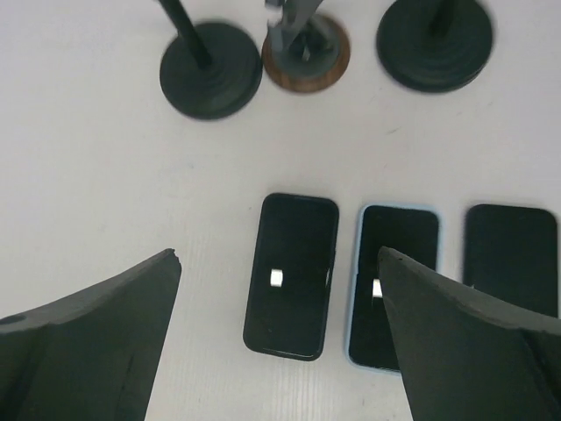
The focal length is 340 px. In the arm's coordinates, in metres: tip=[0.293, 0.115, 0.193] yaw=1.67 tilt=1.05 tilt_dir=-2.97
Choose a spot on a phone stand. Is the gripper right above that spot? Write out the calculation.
Phone stand: pixel (433, 43)
Going straight down, the gripper lands at: (306, 264)
Offset right in the image ≈ 0.127 m
Offset up in the image ≈ 0.210 m
Image right, in the arm's axes = (cos(yaw), sin(yaw)) = (cos(1.67), sin(1.67)) = (-0.099, 0.995)
Image up, in the arm's axes = (-sin(yaw), cos(yaw)) = (-0.995, -0.099)
Move = offset right × image right + offset up × image up = 0.127 × (-0.099, 0.995) + 0.210 × (-0.995, -0.099) = (-0.222, 0.106) m
New position = tip + move = (0.293, 0.115) + (-0.222, 0.106) = (0.071, 0.221) m
Length of the move = √((-0.222)² + 0.106²) = 0.246 m
Lined up (within 0.02 m)? 0.246 ≥ 0.02, so no
